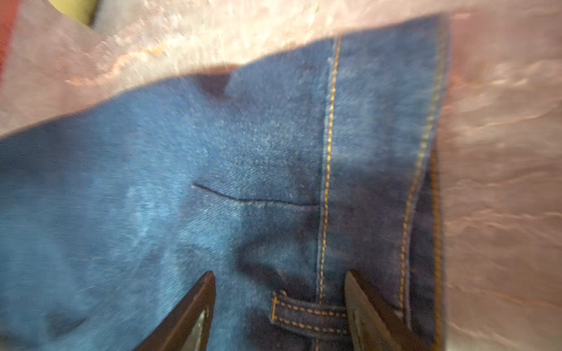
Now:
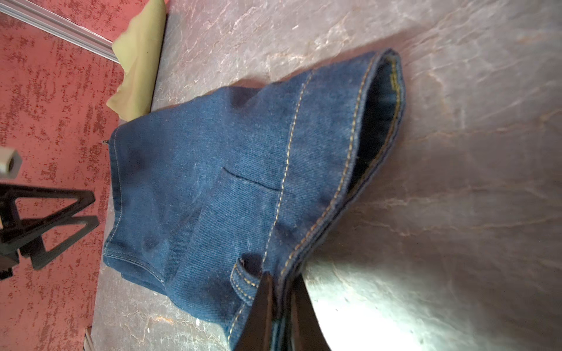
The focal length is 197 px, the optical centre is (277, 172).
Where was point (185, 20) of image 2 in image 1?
out of view
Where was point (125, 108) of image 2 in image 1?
out of view
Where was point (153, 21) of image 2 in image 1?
out of view
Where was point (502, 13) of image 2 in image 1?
out of view
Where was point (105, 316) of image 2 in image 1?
out of view
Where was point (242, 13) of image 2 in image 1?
out of view
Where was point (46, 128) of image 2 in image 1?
out of view
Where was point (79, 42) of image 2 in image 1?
out of view
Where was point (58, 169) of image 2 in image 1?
out of view
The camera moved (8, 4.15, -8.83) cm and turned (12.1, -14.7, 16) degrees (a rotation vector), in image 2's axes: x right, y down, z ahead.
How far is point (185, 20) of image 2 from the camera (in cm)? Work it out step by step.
Match in image 1: out of view, so can't triangulate
Estimated depth: about 33.4 cm
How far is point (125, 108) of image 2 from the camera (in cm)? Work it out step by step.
Match in image 1: out of view, so can't triangulate
Estimated depth: about 39.7 cm
